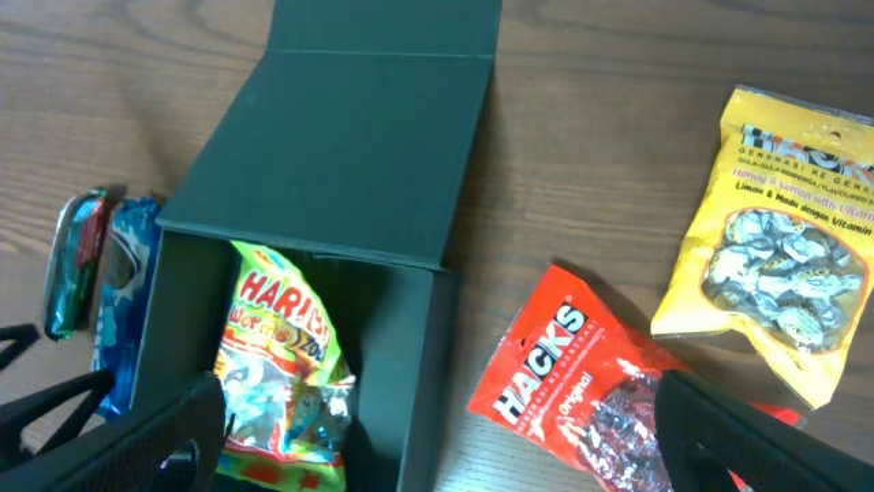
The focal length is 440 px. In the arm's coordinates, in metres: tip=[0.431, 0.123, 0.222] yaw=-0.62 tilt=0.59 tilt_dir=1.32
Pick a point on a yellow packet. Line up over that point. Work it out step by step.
Yellow packet: at (769, 280)
Going straight down, the gripper lands at: (508, 333)
Error right in the picture: about 0.153 m
Error up in the picture: about 0.034 m
Picture right, in the arm's axes = (cos(yaw), sin(yaw)) = (cos(-0.62), sin(-0.62)) = (0.814, -0.581)
Picture up, in the arm's axes = (-sin(yaw), cos(yaw)) = (0.581, 0.814)
Move = error right * picture right + error up * picture up = 0.153 * (0.814, -0.581) + 0.034 * (0.581, 0.814) = (0.144, -0.061) m
Goal = tip + move = (0.431, 0.123) + (0.144, -0.061) = (0.575, 0.062) m
Distance to move = sqrt(0.144^2 + (-0.061)^2) = 0.156 m
Lined up before the move (within 0.02 m)? 0.156 >= 0.02, so no
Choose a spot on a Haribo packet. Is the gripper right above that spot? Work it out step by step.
Haribo packet: at (287, 380)
Going straight down, the gripper lands at: (508, 333)
Error right in the picture: about -0.157 m
Error up in the picture: about -0.037 m
Picture right, in the arm's axes = (cos(yaw), sin(yaw)) = (cos(-0.62), sin(-0.62)) = (0.814, -0.581)
Picture up, in the arm's axes = (-sin(yaw), cos(yaw)) = (0.581, 0.814)
Move = error right * picture right + error up * picture up = -0.157 * (0.814, -0.581) + (-0.037) * (0.581, 0.814) = (-0.149, 0.061) m
Goal = tip + move = (0.431, 0.123) + (-0.149, 0.061) = (0.282, 0.184) m
Distance to move = sqrt((-0.149)^2 + 0.061^2) = 0.161 m
Lined up (within 0.02 m)? 0.161 >= 0.02, so no
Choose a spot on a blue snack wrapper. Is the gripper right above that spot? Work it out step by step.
Blue snack wrapper: at (134, 234)
Going straight down, the gripper lands at: (508, 333)
Error right in the picture: about -0.295 m
Error up in the picture: about 0.072 m
Picture right, in the arm's axes = (cos(yaw), sin(yaw)) = (cos(-0.62), sin(-0.62)) = (0.814, -0.581)
Picture up, in the arm's axes = (-sin(yaw), cos(yaw)) = (0.581, 0.814)
Move = error right * picture right + error up * picture up = -0.295 * (0.814, -0.581) + 0.072 * (0.581, 0.814) = (-0.198, 0.230) m
Goal = tip + move = (0.431, 0.123) + (-0.198, 0.230) = (0.233, 0.353) m
Distance to move = sqrt((-0.198)^2 + 0.230^2) = 0.303 m
Lined up (within 0.02 m)? 0.303 >= 0.02, so no
